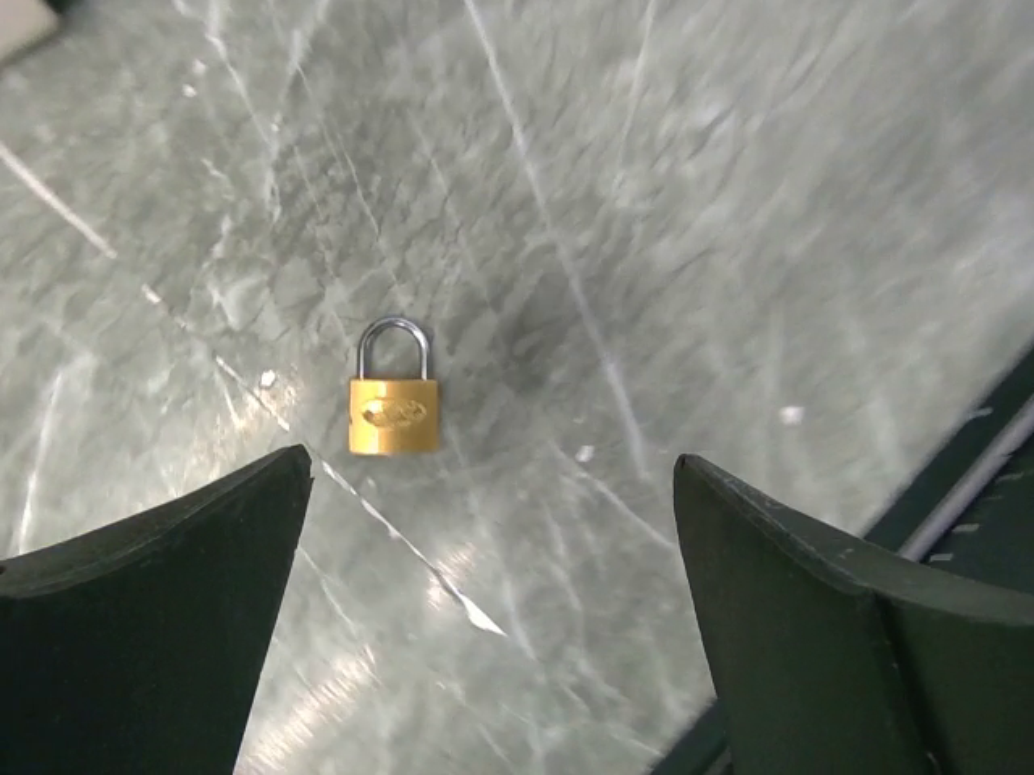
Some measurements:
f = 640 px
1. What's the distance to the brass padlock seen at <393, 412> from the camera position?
10.3 inches
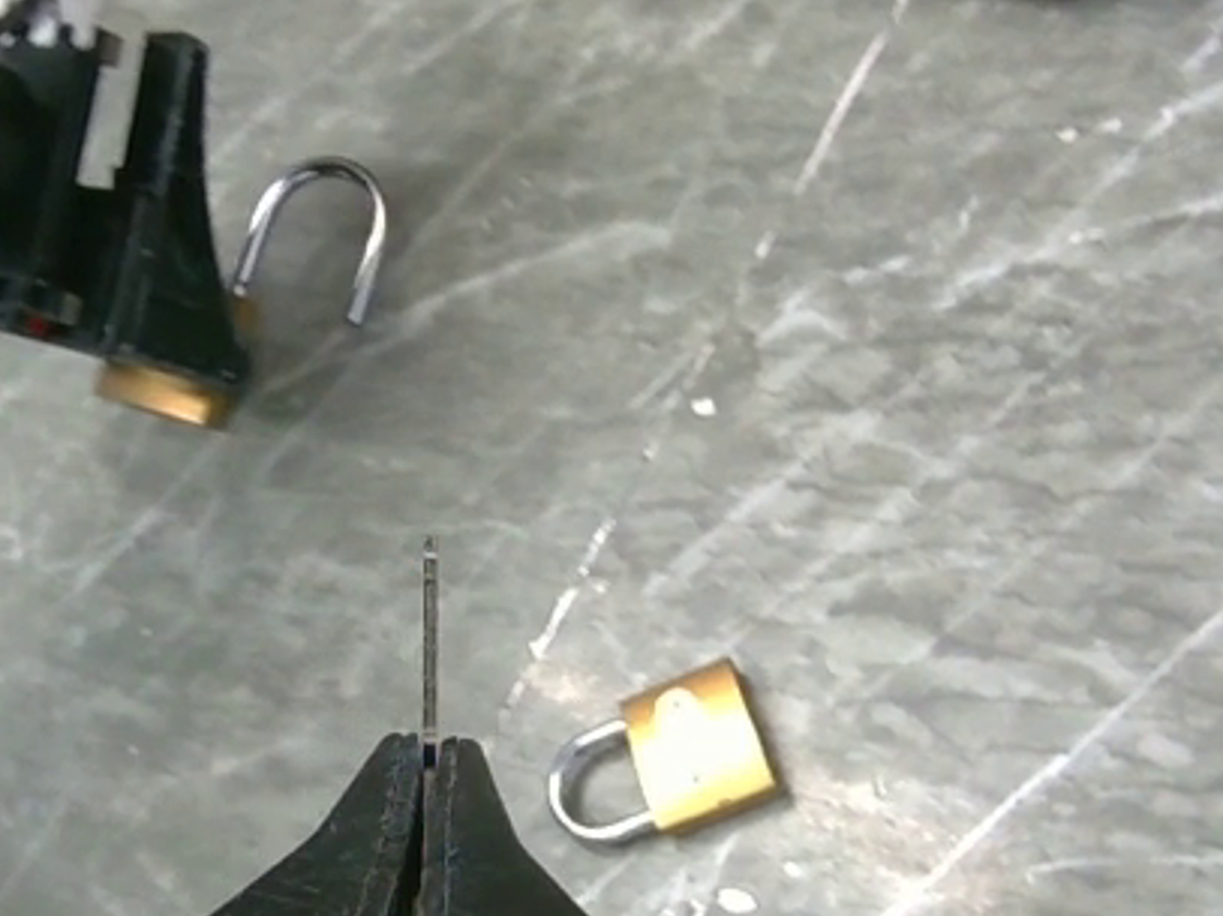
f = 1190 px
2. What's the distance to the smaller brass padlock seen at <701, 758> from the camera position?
11.3 inches
